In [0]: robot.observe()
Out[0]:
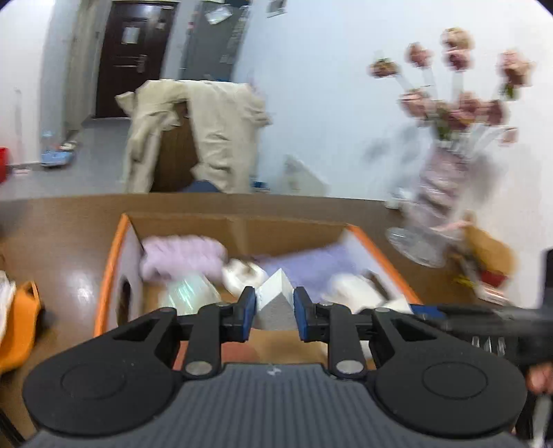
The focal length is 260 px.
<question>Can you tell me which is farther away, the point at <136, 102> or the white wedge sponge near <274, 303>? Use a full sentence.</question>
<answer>Between the point at <136, 102> and the white wedge sponge near <274, 303>, the more distant from the lens is the point at <136, 102>.</answer>
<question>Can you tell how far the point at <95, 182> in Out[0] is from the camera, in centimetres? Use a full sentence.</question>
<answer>The camera is separated from the point at <95, 182> in Out[0] by 180.0 cm.</answer>
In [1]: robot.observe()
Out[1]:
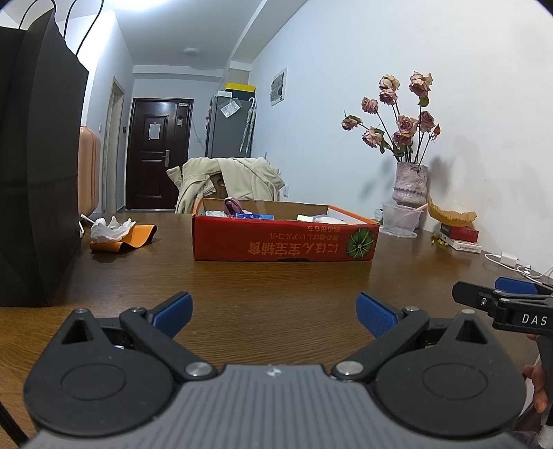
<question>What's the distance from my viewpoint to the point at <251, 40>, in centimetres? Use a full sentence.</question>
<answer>The point at <251, 40> is at a depth of 265.7 cm.</answer>
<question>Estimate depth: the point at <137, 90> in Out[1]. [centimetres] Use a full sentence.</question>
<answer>The distance from the camera to the point at <137, 90> in Out[1] comes out to 378.4 cm.</answer>
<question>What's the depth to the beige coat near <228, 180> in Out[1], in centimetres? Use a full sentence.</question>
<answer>The range from the camera to the beige coat near <228, 180> in Out[1] is 129.3 cm.</answer>
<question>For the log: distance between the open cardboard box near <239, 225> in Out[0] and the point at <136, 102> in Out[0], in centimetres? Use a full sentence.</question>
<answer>The open cardboard box near <239, 225> in Out[0] and the point at <136, 102> in Out[0] are 79.2 cm apart.</answer>
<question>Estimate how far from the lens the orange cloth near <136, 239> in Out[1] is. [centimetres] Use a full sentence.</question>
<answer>The orange cloth near <136, 239> in Out[1] sits 43.4 cm from the camera.</answer>
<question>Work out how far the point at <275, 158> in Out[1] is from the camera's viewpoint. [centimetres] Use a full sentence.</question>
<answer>The point at <275, 158> in Out[1] appears at a camera distance of 242.1 cm.</answer>
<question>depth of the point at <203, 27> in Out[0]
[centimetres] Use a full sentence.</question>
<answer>The picture puts the point at <203, 27> in Out[0] at a depth of 200.9 cm.</answer>
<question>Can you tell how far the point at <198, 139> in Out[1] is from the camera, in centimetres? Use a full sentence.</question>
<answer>The point at <198, 139> in Out[1] has a depth from the camera of 449.9 cm.</answer>
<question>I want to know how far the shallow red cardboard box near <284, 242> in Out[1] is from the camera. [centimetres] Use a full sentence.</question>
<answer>The camera is separated from the shallow red cardboard box near <284, 242> in Out[1] by 41.5 cm.</answer>
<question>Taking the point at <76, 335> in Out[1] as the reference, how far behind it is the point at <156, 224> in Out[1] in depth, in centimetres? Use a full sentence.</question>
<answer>The extra depth of the point at <156, 224> in Out[1] over the point at <76, 335> in Out[1] is 52.9 cm.</answer>
